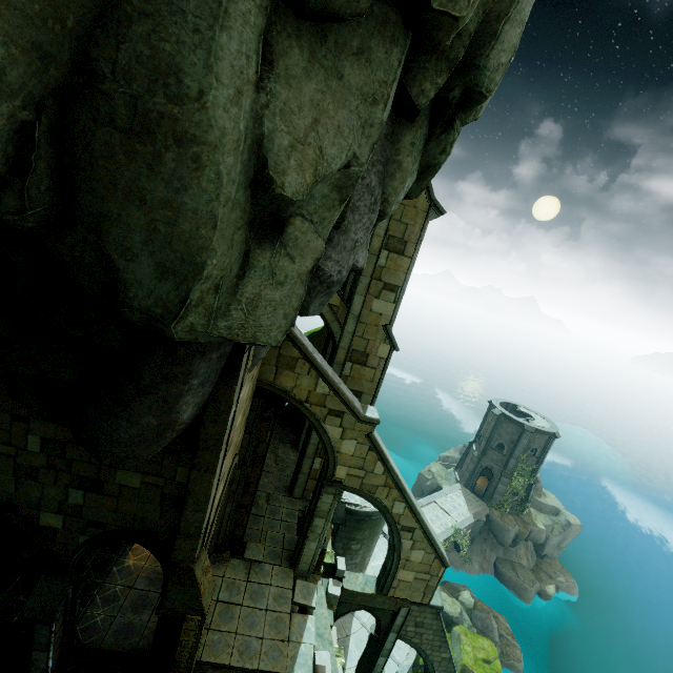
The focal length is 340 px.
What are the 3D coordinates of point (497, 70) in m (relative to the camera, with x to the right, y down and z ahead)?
(3.24, -5.33, 6.76)

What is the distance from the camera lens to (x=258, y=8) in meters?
3.62

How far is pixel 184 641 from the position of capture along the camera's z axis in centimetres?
886

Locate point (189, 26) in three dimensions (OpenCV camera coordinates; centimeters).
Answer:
(-145, -306, 332)

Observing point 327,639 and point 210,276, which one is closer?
point 210,276

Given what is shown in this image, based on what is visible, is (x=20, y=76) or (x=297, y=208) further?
(x=297, y=208)

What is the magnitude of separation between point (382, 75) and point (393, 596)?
17785 mm

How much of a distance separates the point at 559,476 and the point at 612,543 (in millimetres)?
21072

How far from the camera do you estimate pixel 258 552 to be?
13922 millimetres

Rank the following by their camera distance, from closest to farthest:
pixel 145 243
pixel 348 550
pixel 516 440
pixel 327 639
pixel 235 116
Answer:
pixel 235 116, pixel 145 243, pixel 327 639, pixel 348 550, pixel 516 440

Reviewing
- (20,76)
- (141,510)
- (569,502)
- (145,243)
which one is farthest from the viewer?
(569,502)

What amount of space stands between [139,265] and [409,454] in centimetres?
6023

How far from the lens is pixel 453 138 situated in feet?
25.8

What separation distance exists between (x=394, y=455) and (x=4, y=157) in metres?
54.8

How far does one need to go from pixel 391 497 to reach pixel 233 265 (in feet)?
37.8

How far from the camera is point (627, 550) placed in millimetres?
56156

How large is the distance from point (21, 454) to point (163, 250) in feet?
22.2

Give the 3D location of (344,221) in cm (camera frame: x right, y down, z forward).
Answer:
(16, -231, 676)

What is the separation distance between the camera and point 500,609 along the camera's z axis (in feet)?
106

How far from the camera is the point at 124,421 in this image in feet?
20.8

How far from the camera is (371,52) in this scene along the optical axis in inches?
188

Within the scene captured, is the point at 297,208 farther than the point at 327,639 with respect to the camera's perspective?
No

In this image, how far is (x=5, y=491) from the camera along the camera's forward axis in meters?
7.72
